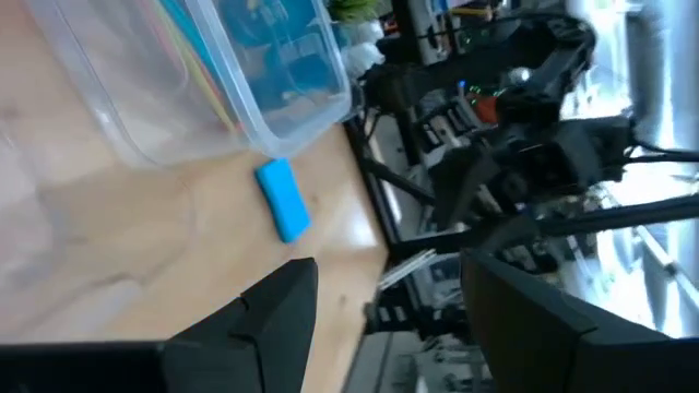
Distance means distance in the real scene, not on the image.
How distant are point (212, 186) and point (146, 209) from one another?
0.081 meters

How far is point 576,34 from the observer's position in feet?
1.672

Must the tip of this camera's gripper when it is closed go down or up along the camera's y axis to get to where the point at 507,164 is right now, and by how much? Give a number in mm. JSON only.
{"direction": "up", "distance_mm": 52}

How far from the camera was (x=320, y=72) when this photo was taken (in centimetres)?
37.4

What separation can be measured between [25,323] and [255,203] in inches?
9.55

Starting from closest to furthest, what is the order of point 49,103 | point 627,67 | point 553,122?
point 49,103 < point 553,122 < point 627,67

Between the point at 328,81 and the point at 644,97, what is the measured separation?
16.524 feet

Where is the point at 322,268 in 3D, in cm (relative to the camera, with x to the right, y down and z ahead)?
(-4.6, 10.4, 54.9)

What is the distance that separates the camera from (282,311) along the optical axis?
71mm

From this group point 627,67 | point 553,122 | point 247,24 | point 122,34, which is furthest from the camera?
point 627,67

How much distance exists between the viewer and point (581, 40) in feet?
1.628

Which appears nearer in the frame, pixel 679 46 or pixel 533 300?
pixel 533 300

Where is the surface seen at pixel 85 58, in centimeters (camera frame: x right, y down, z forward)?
(-20.9, -11.2, 27.5)

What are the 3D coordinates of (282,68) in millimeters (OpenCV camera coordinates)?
(-80, -152, 405)

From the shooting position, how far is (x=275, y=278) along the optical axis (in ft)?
0.279

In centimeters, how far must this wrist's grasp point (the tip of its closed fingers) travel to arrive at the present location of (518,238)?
23.5

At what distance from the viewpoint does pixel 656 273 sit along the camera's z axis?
4.228 m

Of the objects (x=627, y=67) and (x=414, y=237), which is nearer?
(x=414, y=237)

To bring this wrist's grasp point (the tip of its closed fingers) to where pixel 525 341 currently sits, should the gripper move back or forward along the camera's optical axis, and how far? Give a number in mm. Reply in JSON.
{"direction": "back", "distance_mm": 38}

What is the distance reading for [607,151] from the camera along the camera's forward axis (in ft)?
1.034

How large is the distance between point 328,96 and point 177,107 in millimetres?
151

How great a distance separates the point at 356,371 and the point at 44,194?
526 mm

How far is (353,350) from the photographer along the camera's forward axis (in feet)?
1.929

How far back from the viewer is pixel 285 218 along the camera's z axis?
456 millimetres

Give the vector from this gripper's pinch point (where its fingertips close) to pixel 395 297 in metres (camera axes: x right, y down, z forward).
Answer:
(0.100, 0.226, 0.786)

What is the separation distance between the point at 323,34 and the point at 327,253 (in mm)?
333

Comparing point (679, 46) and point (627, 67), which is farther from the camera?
point (627, 67)
